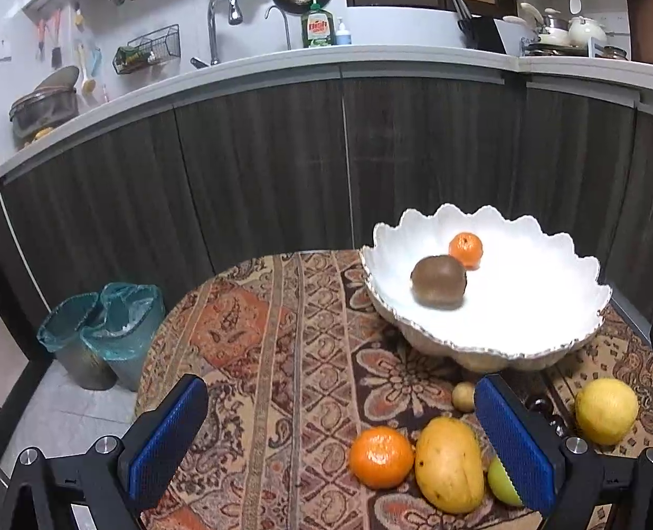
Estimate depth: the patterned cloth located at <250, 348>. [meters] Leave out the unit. 0.327
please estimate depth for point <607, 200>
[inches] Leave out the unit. 15.8
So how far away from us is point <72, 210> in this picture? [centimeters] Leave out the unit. 76.9
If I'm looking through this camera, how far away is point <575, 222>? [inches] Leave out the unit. 19.9
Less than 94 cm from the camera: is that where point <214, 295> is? Yes
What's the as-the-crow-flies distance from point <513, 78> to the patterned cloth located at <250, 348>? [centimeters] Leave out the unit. 81.5
